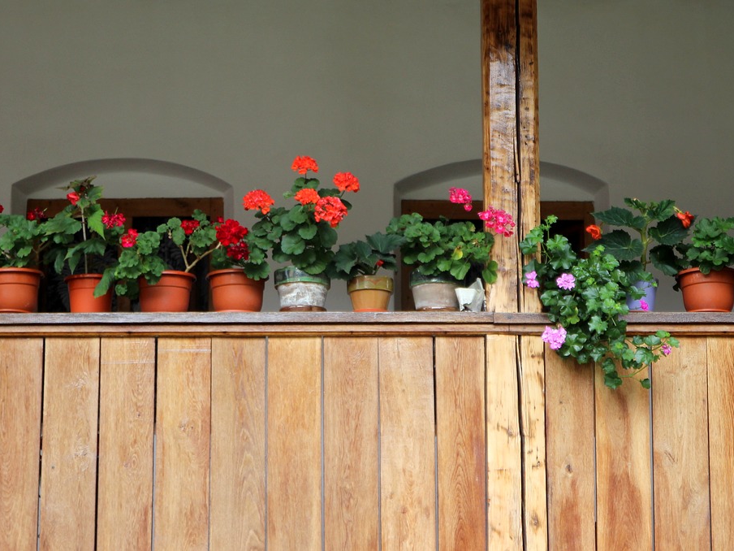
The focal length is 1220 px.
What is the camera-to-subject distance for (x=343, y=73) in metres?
6.29

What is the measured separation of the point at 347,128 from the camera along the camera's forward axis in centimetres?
623

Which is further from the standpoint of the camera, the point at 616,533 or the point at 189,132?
the point at 189,132

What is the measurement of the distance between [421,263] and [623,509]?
111 cm

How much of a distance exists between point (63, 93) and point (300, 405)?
9.10ft

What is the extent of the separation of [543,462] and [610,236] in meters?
0.87

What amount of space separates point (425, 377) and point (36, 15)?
10.8ft

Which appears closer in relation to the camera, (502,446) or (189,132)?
(502,446)

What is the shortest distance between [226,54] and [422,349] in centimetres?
264

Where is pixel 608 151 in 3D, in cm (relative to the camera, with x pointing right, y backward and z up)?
(124, -626, 64)

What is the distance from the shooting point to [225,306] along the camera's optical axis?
14.5ft

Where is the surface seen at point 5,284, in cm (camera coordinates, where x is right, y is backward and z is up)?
(-132, -443, -3)

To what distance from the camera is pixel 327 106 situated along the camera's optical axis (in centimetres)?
625

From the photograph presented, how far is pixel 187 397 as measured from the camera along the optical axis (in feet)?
13.8

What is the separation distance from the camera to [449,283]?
4381 mm

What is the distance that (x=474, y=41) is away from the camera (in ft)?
20.7

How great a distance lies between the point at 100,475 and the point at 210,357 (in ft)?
1.80

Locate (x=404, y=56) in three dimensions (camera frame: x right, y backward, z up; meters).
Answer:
(0.20, -6.31, 1.13)

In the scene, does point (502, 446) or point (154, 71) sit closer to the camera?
point (502, 446)

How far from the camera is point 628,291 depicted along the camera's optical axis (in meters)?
4.31

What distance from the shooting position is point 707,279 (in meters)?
4.42
